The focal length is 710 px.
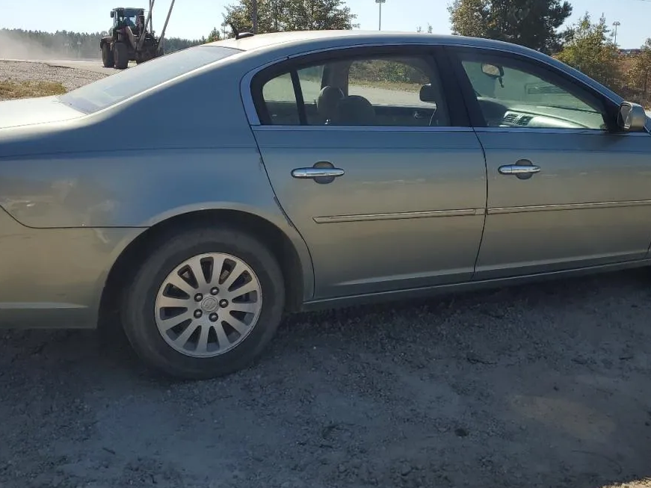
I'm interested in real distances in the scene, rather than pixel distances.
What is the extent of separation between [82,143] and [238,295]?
3.08 feet

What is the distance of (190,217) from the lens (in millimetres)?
3131

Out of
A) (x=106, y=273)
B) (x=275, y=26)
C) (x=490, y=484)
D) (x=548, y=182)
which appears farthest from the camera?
(x=275, y=26)

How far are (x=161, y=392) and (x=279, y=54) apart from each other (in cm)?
165

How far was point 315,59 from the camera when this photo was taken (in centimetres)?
343

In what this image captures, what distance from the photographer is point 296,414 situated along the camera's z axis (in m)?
3.02

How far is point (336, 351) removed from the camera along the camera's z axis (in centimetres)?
359

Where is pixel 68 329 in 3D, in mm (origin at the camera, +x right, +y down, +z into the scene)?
(-1267, 417, 3590)

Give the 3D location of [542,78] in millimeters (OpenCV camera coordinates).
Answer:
(1221, -935, 3892)

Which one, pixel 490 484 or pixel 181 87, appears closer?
pixel 490 484

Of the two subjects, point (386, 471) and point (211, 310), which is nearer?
point (386, 471)

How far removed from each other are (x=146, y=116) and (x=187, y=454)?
4.63 ft

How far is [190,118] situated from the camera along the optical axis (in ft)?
10.3

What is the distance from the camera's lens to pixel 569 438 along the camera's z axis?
2.83 m

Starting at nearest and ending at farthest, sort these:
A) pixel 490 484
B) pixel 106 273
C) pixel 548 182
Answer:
pixel 490 484 < pixel 106 273 < pixel 548 182

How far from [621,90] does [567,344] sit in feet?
90.1

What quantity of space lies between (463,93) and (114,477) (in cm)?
244

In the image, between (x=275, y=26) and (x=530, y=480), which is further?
(x=275, y=26)

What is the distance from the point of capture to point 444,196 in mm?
3463

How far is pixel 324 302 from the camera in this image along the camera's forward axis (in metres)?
3.48

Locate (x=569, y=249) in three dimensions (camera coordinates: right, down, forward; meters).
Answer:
(1.37, 0.03, 3.90)

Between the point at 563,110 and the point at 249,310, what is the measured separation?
2151mm

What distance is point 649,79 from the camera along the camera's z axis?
28386mm
